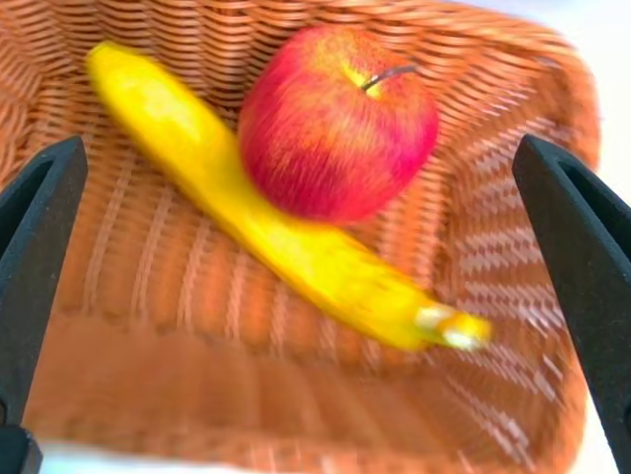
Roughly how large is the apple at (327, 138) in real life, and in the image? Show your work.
Real size ≈ 8.4 cm
Endpoints: (278, 206), (392, 51)
Size in the image = √((392 − 278)² + (206 − 51)²) = 192 px
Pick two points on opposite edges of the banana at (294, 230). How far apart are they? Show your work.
Real size ≈ 19.6 cm
Endpoints: (87, 68), (440, 344)
Size in the image = √((440 − 87)² + (344 − 68)²) = 448 px
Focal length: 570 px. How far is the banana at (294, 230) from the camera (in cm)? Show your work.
Distance = focal length × real size ÷ size in the image = 570 × 19.6 ÷ 448 = 24.9 cm
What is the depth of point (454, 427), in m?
0.23
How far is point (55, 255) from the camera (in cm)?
9.9
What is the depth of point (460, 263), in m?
0.29
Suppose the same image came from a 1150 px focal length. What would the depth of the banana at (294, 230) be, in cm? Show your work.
Distance = focal length × real size ÷ size in the image = 1150 × 19.6 ÷ 448 = 50.3 cm
